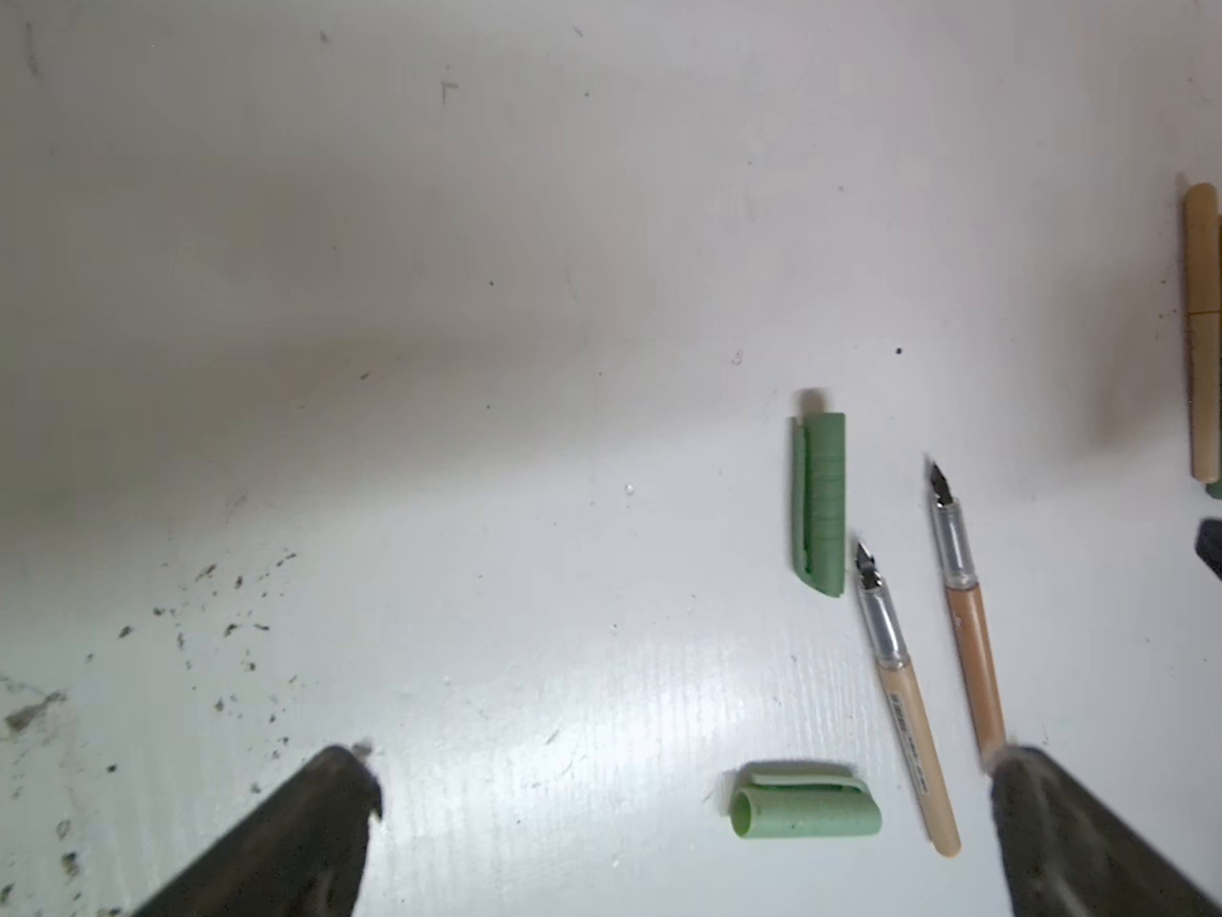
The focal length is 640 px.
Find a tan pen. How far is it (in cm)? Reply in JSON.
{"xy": [873, 595], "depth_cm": 22.5}
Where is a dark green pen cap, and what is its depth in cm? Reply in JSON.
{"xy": [823, 428], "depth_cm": 21.1}
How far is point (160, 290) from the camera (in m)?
0.14
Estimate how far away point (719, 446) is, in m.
0.20
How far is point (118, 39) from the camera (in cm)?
13.7
